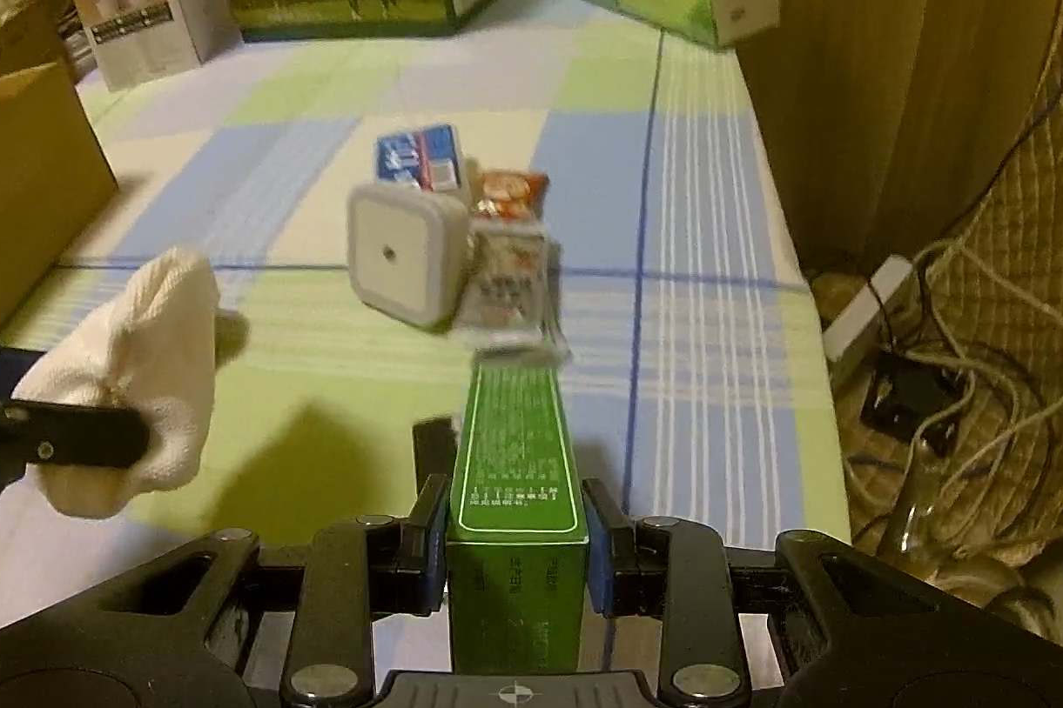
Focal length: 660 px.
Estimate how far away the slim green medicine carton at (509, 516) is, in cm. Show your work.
Physical size ≈ 2.5 cm
Edges: (449, 516), (583, 516)
Apparent size = 583 - 449 = 134 px
Distance = focal length * physical size / apparent size = 660 * 2.5 / 134 = 12.3 cm
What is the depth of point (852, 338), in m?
0.602
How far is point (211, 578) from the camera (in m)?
0.075
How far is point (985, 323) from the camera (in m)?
0.650
